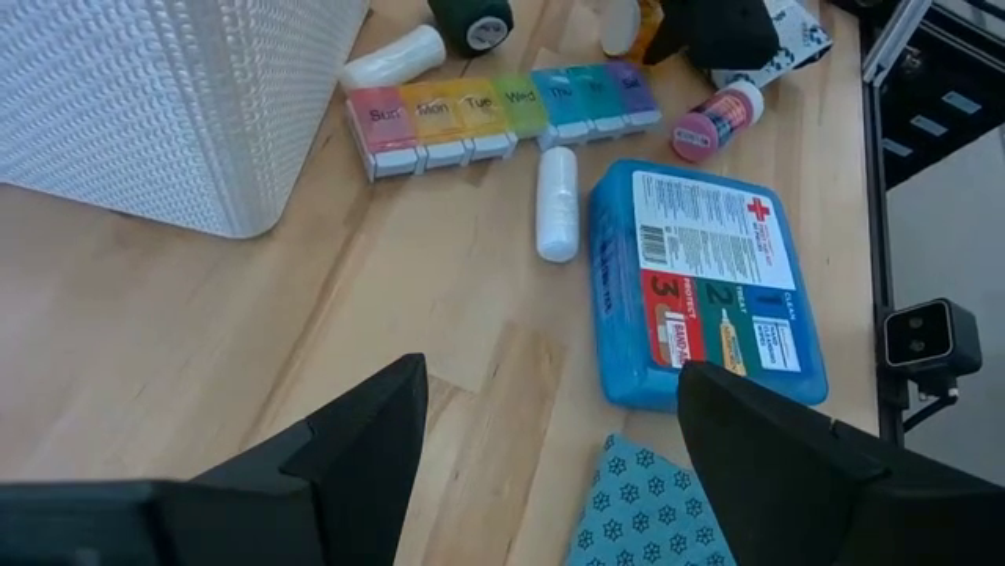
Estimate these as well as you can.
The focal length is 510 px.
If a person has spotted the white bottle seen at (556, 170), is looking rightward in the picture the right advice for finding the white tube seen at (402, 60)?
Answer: no
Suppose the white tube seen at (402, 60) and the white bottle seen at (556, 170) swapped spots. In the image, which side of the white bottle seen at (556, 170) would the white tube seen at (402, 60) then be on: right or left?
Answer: right
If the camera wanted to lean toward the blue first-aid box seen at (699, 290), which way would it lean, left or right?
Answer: right
